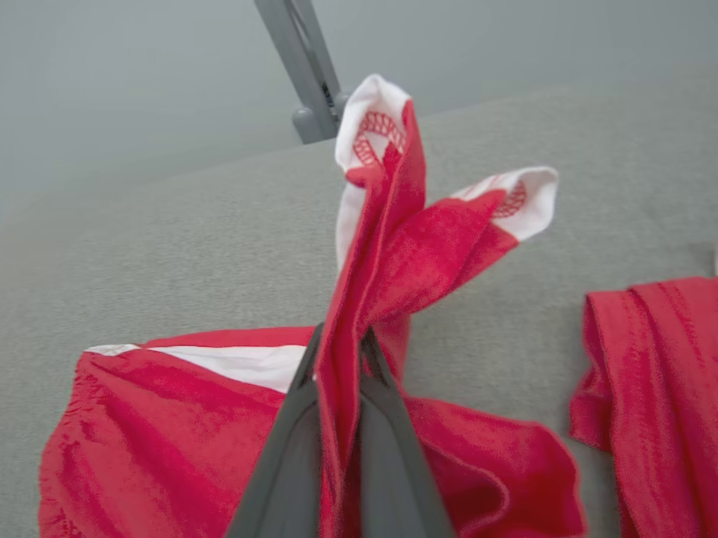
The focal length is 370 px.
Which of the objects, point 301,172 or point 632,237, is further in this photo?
point 301,172

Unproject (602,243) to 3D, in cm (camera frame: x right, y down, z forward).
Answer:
(13.9, -1.4, 22.0)

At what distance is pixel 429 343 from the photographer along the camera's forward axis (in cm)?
21.0

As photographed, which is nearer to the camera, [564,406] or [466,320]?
[564,406]

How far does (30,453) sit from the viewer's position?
0.788 ft

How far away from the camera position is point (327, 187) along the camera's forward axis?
1.044 ft

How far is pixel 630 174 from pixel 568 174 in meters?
0.036

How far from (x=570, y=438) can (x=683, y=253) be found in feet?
0.405

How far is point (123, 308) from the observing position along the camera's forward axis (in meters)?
0.306

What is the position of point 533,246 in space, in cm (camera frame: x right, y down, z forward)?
(10.4, -1.3, 22.9)

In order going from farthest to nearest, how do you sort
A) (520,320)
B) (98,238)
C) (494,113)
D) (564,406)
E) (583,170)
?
1. (98,238)
2. (494,113)
3. (583,170)
4. (520,320)
5. (564,406)

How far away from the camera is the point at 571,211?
0.238 m

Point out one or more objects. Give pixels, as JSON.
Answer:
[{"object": "garment", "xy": [173, 426]}]

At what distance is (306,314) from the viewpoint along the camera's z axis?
246 millimetres

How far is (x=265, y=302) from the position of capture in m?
0.264

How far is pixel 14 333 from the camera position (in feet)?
0.958

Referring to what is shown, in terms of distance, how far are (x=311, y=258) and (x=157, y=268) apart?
16.0 cm
